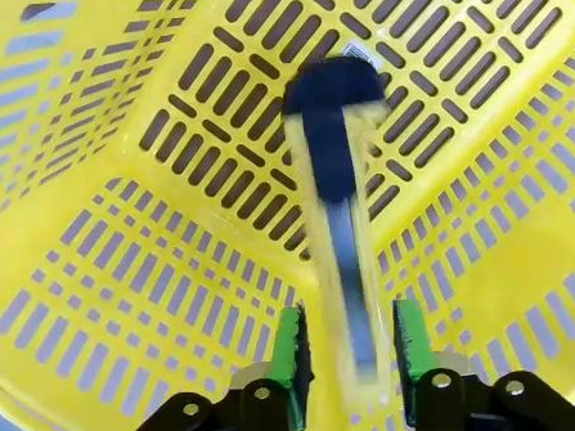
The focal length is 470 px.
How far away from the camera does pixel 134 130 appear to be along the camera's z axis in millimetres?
298

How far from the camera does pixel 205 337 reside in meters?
0.262

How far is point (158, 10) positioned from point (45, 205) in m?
0.121

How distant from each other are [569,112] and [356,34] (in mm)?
132

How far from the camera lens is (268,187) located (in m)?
0.313

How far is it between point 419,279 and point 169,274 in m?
0.150

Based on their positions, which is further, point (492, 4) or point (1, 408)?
point (492, 4)

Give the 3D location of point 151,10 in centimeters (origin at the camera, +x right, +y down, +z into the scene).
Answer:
(-6.5, -9.4, 19.7)

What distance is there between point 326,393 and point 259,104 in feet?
0.602

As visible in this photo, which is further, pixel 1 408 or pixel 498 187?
pixel 498 187

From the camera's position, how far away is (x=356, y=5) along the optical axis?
0.826 ft

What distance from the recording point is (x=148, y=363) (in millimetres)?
230

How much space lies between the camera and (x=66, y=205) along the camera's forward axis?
0.827 feet

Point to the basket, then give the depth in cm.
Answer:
(169, 263), 28.1 cm

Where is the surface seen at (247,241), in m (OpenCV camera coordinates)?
(-0.029, 0.018, 0.332)

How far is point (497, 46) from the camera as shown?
0.829 ft

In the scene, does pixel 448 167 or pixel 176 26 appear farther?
pixel 448 167

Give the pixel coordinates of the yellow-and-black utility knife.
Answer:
(344, 200)

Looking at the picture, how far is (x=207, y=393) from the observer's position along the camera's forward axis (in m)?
0.239
